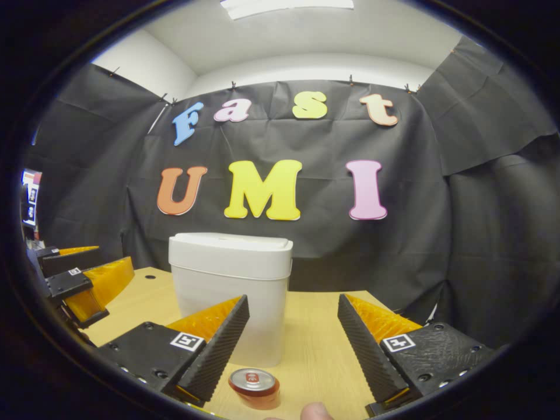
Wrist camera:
Point (378,347) and point (451,165): which of them is farther from the lens?
point (451,165)
Point (237,246) and point (438,136): which of them is farther from the lens?
point (438,136)
Point (258,106) and point (272,306): which of them is farther from the lens?
point (258,106)
